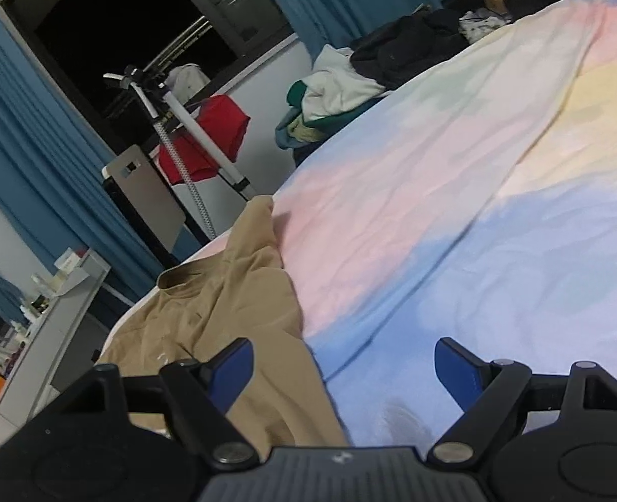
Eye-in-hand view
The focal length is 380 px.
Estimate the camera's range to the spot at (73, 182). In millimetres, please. Around 1814 millimeters.
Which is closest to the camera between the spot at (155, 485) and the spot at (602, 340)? Should be the spot at (155, 485).
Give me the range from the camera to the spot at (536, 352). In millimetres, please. 187 millimeters or so.
